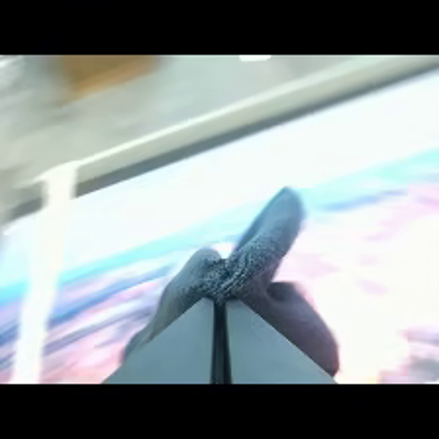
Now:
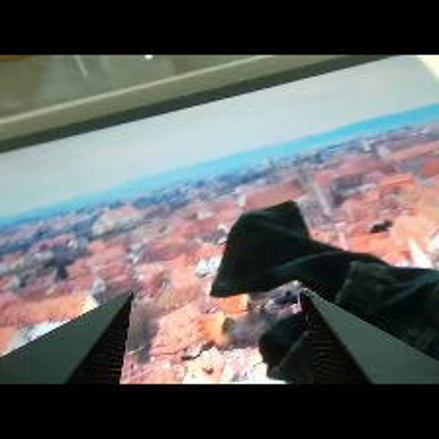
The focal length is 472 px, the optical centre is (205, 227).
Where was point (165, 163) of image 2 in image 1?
[273, 185]
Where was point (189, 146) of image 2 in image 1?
[298, 162]
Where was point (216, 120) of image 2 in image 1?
[327, 129]
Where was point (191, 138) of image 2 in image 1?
[300, 153]
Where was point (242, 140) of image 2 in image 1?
[362, 149]
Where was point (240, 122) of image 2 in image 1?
[357, 128]
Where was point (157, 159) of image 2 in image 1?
[264, 182]
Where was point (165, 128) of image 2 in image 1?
[269, 144]
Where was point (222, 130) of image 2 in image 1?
[336, 139]
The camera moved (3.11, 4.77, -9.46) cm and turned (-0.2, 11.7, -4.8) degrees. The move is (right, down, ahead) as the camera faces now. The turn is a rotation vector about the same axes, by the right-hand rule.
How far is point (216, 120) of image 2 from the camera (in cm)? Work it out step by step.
Same point in image 1: (327, 129)
Lens distortion: small
Corrected for the turn = (327, 129) rotated by (0.2, -11.7, 4.8) degrees = (236, 137)
Parallax in x = 236 - 216 = 20 px
Pixels from centre = 236 - 205 = 31 px
Depth = (focal length × move right - pixels from centre × move ahead) / parallax = (472 × 3.11 - 31 × (-9.46)) / 20 = (1467.92 - (-293.26)) / 20 = 1761.18 / 20 = 88.1 cm
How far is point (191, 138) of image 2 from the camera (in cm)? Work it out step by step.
Same point in image 1: (300, 153)
Lens distortion: small
Corrected for the turn = (300, 153) rotated by (0.2, -11.7, 4.8) degrees = (208, 157)
Parallax in y = 157 - 138 = 19 px
Pixels from centre = 157 - 227 = -70 px
Depth = (focal length × move down - pixels from centre × move ahead) / parallax = (472 × 4.77 - (-70) × (-9.46)) / 19 = (2251.44 - 662.2) / 19 = 1589.24 / 19 = 83.6 cm
